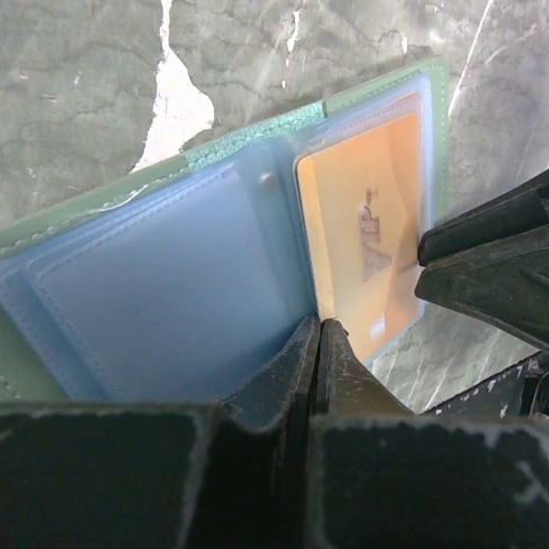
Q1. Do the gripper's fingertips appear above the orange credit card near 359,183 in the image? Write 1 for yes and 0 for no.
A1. 0.

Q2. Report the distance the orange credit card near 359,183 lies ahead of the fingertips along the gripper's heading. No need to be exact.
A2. The orange credit card near 359,183 is 3 cm ahead.

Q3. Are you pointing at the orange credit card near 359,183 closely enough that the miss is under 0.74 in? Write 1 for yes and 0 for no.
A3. 0

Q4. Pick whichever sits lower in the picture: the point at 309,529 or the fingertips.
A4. The point at 309,529 is lower in the picture.

